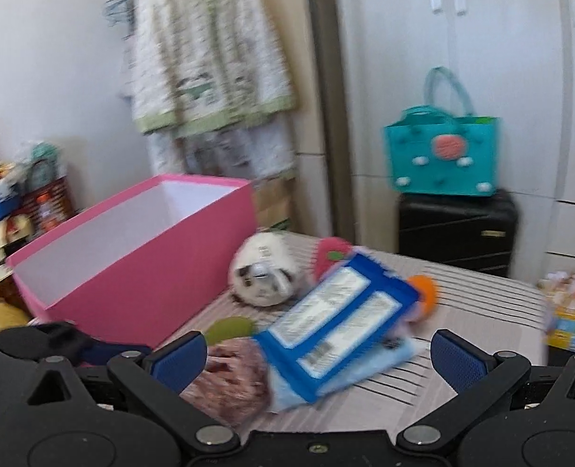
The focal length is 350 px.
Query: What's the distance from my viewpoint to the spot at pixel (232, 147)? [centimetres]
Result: 147.6
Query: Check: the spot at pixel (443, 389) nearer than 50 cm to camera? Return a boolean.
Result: true
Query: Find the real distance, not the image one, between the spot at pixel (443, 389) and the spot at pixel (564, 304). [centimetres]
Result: 90.1
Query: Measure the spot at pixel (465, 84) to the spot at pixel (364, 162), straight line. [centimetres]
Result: 41.7
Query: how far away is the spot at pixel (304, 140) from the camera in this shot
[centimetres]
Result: 132.3
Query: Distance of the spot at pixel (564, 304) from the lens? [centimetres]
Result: 79.4
